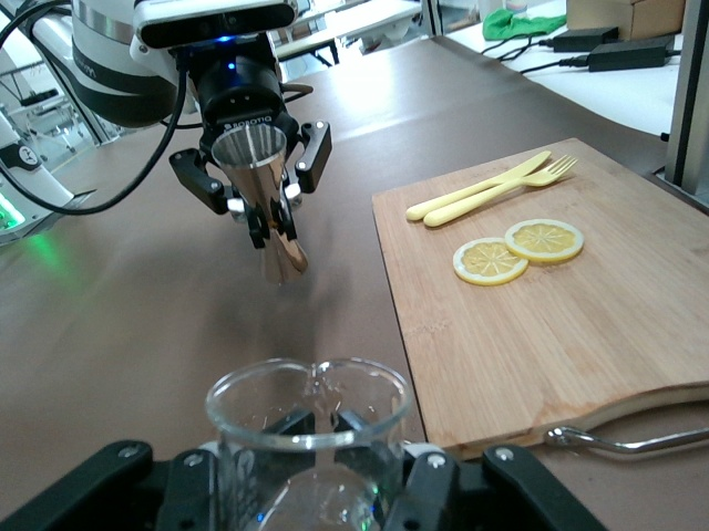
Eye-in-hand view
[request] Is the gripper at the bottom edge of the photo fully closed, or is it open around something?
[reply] Open around a clear glass vessel
[request] In this image, which is closer: the cup located at (307, 412) or the jigger located at (264, 183)? Return JSON.
[reply] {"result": "cup"}
[request] What depth does the camera see pixel (207, 81) at (cm)? Return JSON.
[reply] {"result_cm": 28.8}
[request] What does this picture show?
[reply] It shows a robot arm holding a metal jigger near a clear glass vessel, beside a wooden board with lemon slices and yellow cutlery.
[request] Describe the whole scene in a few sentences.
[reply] A robot arm holds a shiny metal jigger over a brownish-grey table, while a clear glass vessel sits between black gripper fingers in the foreground. To the right is a wooden cutting board with two lemon slices and a pale yellow knife and fork. Black power adapters, a green cloth and a cardboard box are in the background.
[request] Estimate the depth separation of pixel (681, 253) relative to pixel (324, 372). Measure in cm. Return JSON.
[reply] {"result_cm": 12.4}
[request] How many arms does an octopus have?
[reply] Eight
[request] Kindly provide the distance between the cup located at (307, 412) and the jigger located at (264, 183). Measure in cm. Return JSON.
[reply] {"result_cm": 15.8}
